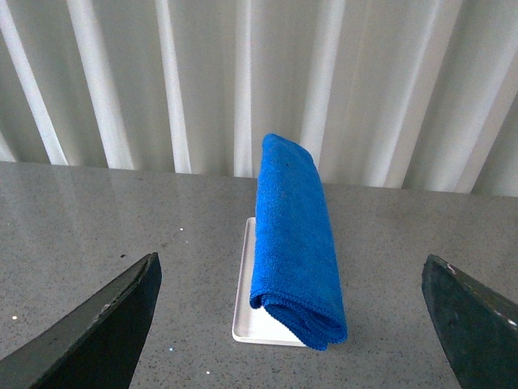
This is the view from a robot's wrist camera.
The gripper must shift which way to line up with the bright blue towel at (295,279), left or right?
right

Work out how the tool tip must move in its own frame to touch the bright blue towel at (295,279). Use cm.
2.5 cm right, 14.1 cm down, 14.1 cm forward

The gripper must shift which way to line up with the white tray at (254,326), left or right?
left

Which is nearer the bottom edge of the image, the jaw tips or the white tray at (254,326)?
the white tray at (254,326)

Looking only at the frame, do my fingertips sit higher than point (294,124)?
no

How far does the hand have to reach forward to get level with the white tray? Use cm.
19.0 cm

